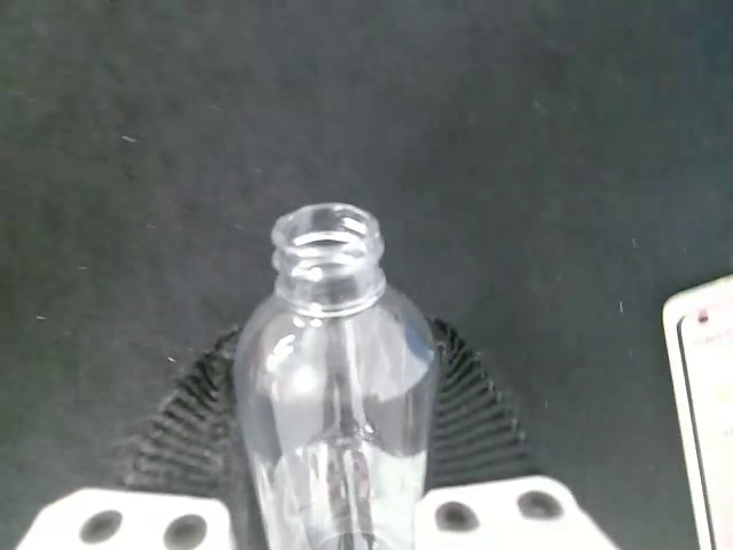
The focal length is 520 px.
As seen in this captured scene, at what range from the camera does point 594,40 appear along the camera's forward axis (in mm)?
191

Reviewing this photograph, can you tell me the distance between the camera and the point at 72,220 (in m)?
0.184

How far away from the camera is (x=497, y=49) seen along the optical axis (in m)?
0.188

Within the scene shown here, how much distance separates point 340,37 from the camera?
7.13 inches

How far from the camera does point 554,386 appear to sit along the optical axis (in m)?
0.218

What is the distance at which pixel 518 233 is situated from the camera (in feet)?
0.664

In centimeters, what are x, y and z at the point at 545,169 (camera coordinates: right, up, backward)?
(7.1, 3.8, -19.8)

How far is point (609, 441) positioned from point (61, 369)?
0.225 m

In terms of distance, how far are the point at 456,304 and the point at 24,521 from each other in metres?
0.191

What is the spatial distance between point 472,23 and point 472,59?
1.2cm

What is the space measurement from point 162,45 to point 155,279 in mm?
81

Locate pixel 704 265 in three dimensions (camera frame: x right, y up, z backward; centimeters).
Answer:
(14.1, 0.1, -21.3)

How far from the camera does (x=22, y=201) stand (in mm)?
181

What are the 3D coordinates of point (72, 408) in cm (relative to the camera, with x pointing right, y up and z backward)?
(-10.9, -5.4, -19.9)

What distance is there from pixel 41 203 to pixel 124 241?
0.030 m

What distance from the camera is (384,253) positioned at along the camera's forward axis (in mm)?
198

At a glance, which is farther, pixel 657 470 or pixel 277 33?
pixel 657 470

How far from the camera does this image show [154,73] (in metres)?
0.176

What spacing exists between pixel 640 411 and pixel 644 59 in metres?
0.143
